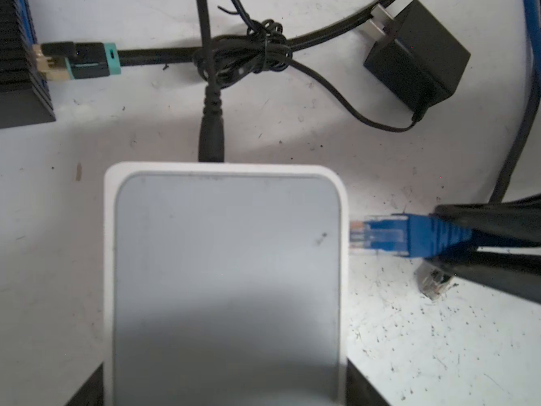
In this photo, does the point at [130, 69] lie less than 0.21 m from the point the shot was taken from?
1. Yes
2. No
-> 1
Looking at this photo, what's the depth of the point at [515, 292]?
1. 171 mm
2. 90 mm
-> 2
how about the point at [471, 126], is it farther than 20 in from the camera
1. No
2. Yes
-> 1
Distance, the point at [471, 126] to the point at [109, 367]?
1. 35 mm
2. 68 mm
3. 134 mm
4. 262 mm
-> 4
